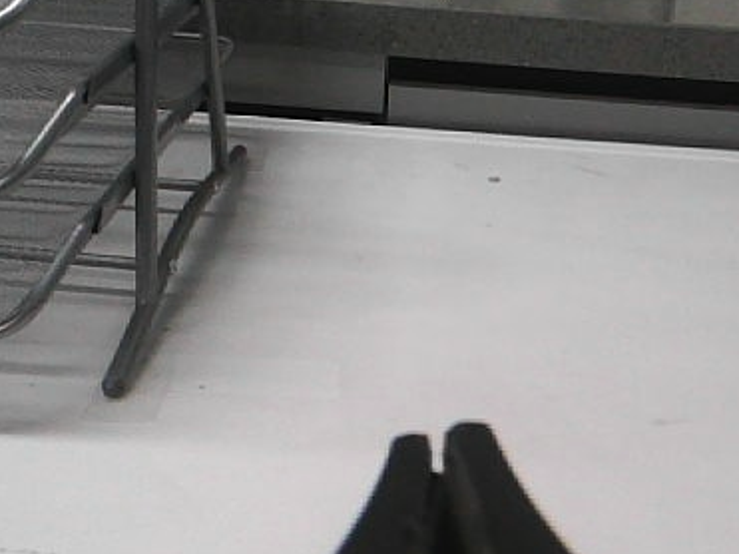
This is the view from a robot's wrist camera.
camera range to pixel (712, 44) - 68.3 cm.
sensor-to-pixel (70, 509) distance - 38.7 cm.
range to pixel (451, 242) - 59.3 cm.
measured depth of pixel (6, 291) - 45.5 cm.
